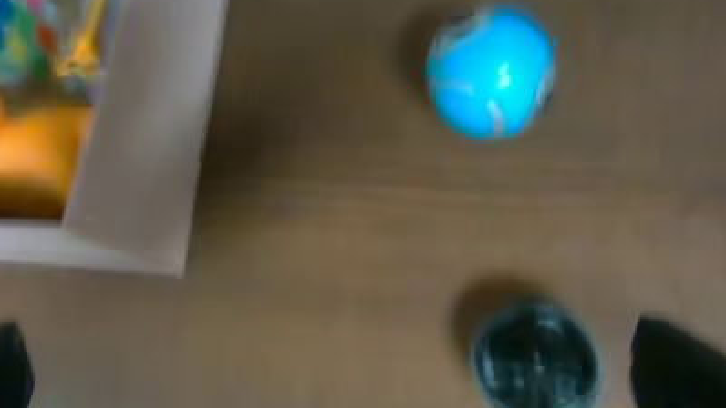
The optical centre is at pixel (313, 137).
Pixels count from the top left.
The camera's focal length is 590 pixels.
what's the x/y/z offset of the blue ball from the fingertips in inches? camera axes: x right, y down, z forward 3.0, -2.8, 6.4
